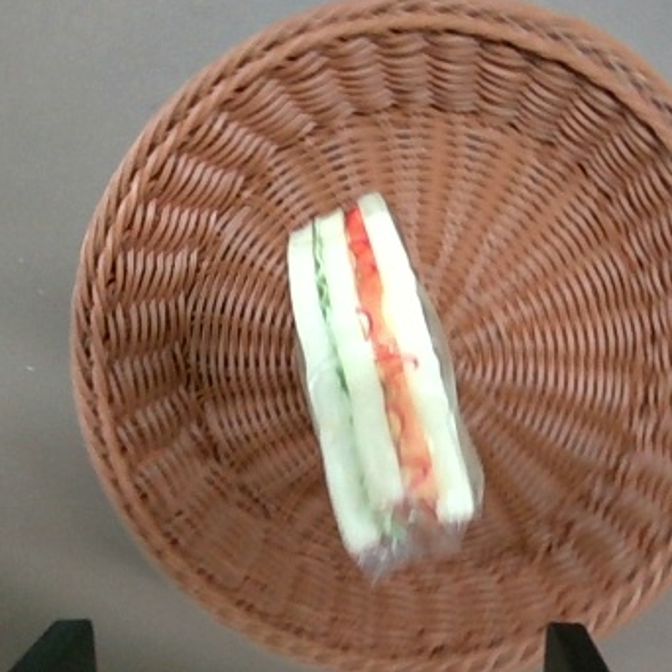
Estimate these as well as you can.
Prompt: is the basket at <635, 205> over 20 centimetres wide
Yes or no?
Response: yes

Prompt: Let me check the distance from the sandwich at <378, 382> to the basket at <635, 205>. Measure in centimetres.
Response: Close to 14.7 centimetres.

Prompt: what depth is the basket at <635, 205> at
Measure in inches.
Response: It's about 12.9 inches away.

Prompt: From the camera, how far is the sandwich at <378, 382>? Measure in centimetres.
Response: 27.0 centimetres from the camera.

